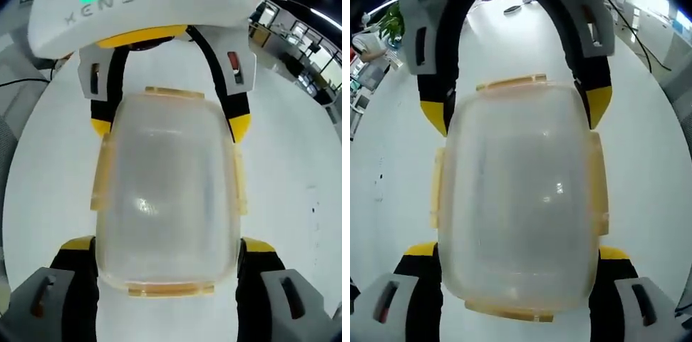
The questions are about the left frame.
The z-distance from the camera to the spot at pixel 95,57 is 68 millimetres.
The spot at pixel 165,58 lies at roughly 280 millimetres from the camera.
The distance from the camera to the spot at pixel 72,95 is 211 millimetres.
